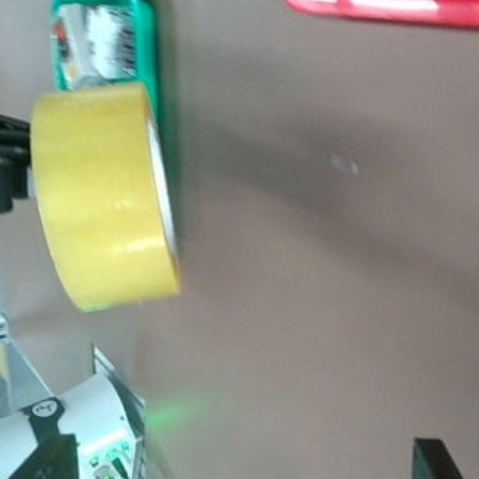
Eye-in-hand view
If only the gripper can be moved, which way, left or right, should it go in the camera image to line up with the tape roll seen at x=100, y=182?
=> left
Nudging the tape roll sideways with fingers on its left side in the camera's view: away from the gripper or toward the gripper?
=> toward the gripper
